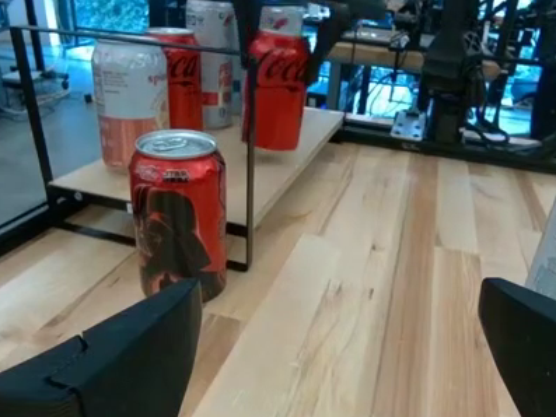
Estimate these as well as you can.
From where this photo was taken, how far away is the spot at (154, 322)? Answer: Somewhere near 8.1 cm.
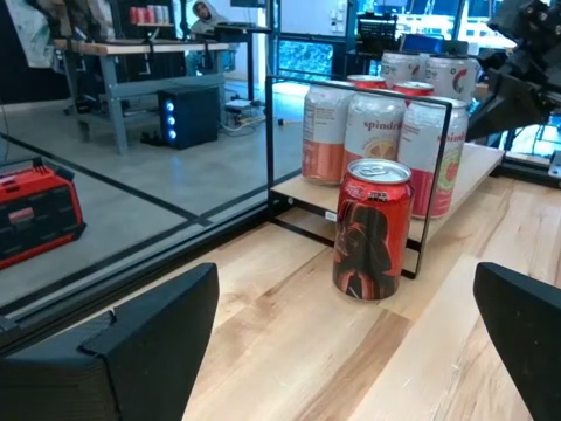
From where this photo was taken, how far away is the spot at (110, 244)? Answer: Somewhere near 190.7 cm.
